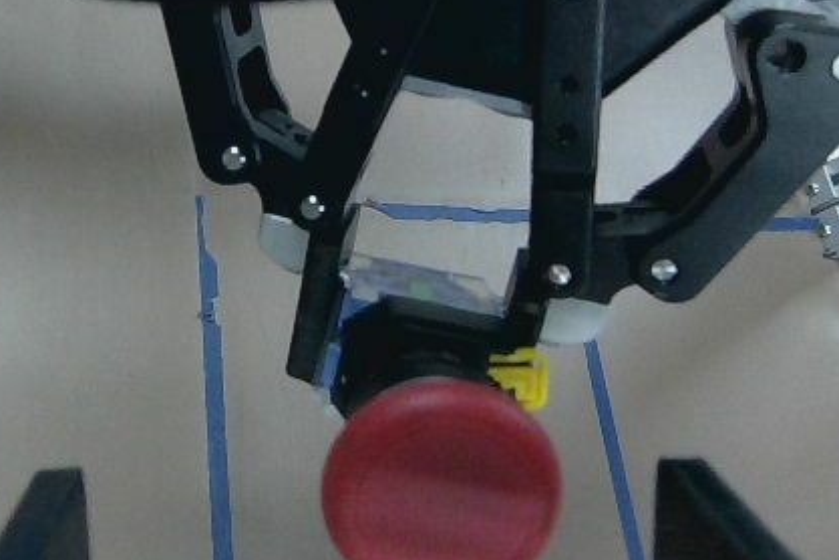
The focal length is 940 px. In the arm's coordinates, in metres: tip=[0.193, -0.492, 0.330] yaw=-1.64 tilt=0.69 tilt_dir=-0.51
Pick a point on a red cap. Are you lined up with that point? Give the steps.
Red cap: at (439, 482)
Where the gripper would land, going straight down: (364, 486)
Error right in the picture ≈ 0.008 m
Error up in the picture ≈ 0.000 m
Picture right, in the arm's axes = (cos(yaw), sin(yaw)) = (cos(-1.64), sin(-1.64)) = (-0.069, -0.998)
Picture up, in the arm's axes = (-sin(yaw), cos(yaw)) = (0.998, -0.069)
Move = error right · picture right + error up · picture up = 0.008 · (-0.069, -0.998) + 0.000 · (0.998, -0.069) = (-0.001, -0.008) m
Goal = tip + move = (0.193, -0.492) + (-0.001, -0.008) = (0.192, -0.500) m
Distance to move = √((-0.001)² + (-0.008)²) = 0.008 m
Lined up (within 0.02 m)? 0.008 < 0.02, so yes
